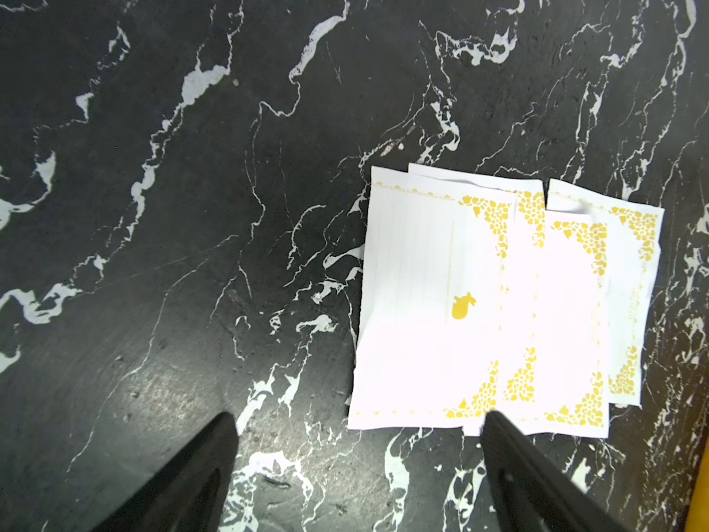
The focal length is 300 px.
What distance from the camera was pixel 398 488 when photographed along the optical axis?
18.9 centimetres

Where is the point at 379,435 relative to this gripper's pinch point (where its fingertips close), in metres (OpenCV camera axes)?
(0.013, 0.049, 0.088)

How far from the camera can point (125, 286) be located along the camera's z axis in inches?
5.85

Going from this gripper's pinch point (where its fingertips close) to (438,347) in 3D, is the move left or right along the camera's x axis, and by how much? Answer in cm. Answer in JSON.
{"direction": "right", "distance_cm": 5.0}

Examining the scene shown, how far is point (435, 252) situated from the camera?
0.183 metres

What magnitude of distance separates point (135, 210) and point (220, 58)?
85 mm

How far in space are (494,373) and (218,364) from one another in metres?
0.167

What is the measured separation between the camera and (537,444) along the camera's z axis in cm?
21.5

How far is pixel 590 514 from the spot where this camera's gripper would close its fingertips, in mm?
58

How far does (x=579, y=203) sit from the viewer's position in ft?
0.698

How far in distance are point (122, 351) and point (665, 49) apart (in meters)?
0.431

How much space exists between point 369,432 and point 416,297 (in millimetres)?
82

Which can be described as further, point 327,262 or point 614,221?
point 614,221

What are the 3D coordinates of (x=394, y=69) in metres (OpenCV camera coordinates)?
(0.024, -0.112, 0.178)

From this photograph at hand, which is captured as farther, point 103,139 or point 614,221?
point 614,221

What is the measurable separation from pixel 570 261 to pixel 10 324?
311 mm

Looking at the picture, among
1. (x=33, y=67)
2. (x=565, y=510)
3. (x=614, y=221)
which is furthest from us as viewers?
(x=614, y=221)

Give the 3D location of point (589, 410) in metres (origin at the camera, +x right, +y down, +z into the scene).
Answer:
(0.162, 0.093, 0.202)

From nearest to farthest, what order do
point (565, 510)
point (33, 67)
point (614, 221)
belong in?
point (565, 510) < point (33, 67) < point (614, 221)

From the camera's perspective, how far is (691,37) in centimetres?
24.1

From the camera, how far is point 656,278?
240 mm

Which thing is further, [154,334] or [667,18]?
[667,18]

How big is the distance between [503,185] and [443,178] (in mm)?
43

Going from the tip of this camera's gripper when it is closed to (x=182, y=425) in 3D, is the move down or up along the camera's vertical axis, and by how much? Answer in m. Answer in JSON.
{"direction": "down", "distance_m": 0.029}

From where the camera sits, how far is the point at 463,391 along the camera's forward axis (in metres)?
0.188

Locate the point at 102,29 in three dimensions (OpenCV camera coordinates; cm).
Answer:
(-12.0, -10.6, 14.2)

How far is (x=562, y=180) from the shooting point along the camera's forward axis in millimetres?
213
